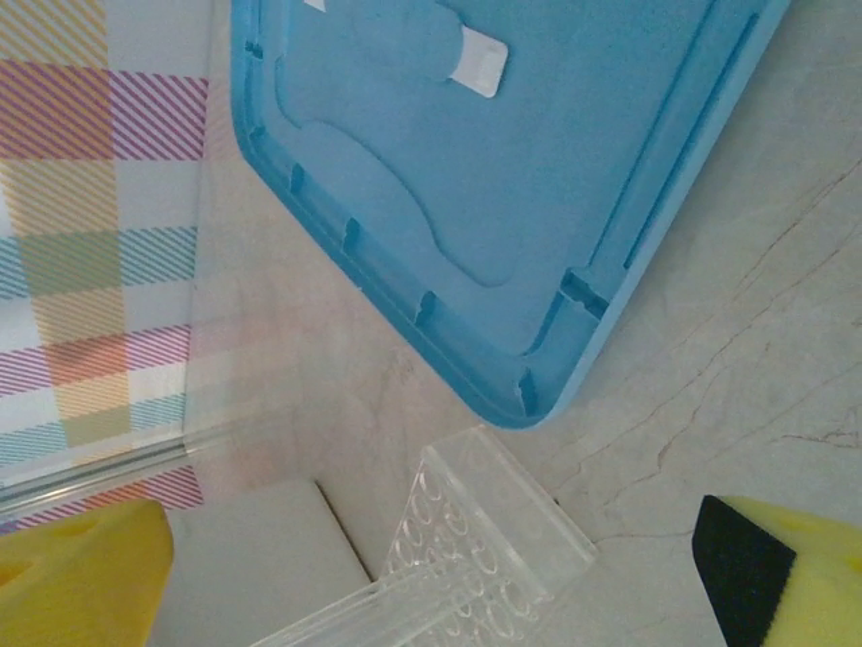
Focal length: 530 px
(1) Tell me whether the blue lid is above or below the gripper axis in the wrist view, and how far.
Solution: 0.040 m up.
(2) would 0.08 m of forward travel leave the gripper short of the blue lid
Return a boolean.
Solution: True
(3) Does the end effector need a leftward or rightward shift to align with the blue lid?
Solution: Right.
